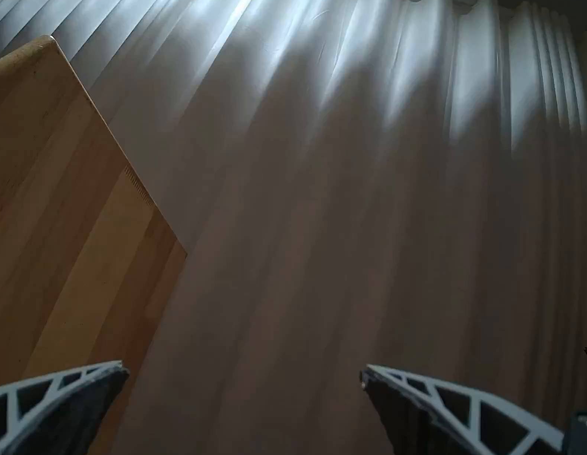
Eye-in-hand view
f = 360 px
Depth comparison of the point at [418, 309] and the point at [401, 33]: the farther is the point at [401, 33].
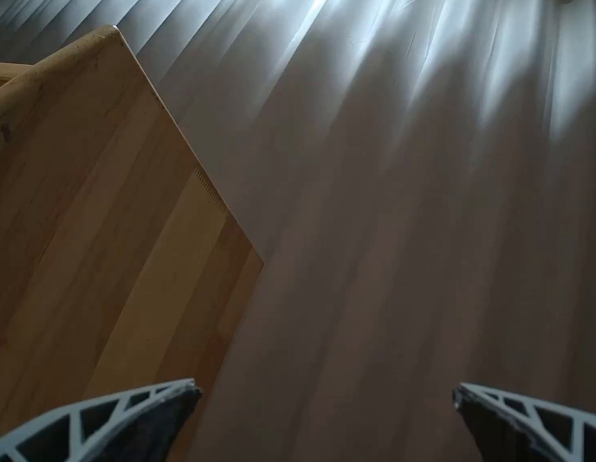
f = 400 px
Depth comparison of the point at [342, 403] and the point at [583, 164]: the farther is the point at [583, 164].
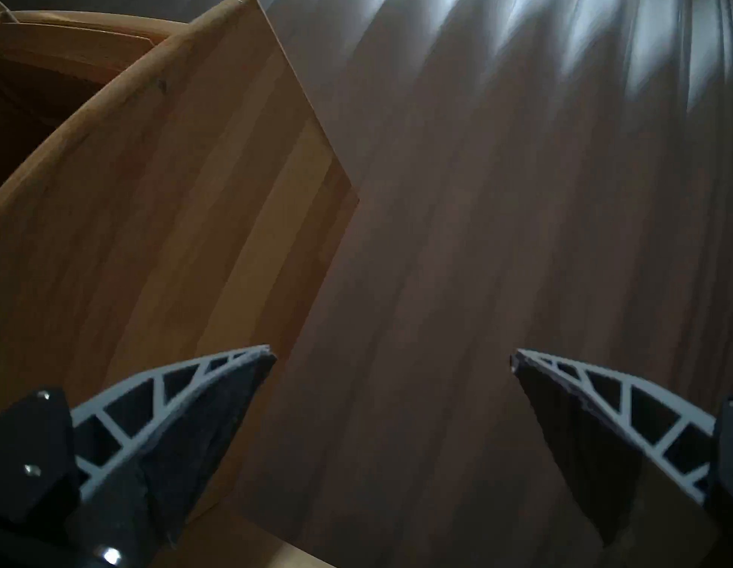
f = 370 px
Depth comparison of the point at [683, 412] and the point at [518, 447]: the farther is the point at [518, 447].
